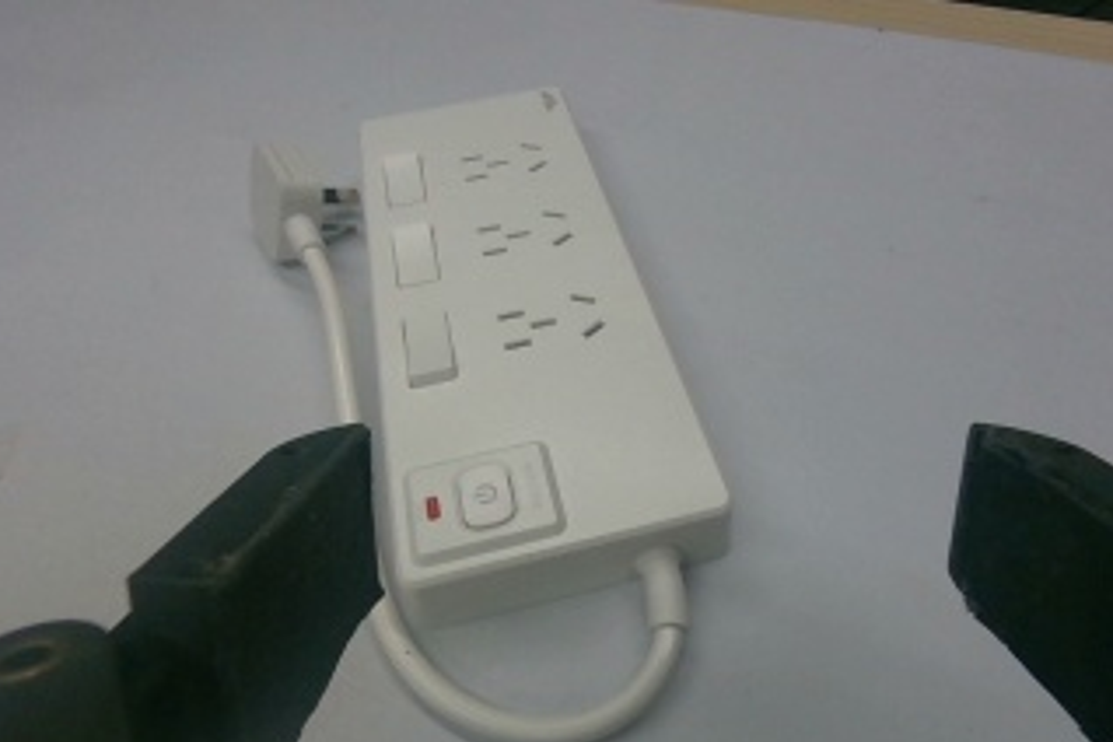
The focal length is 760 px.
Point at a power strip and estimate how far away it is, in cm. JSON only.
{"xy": [551, 477], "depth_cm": 20.0}
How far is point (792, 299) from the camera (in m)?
0.272
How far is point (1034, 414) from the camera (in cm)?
23.6
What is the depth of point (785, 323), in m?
0.265
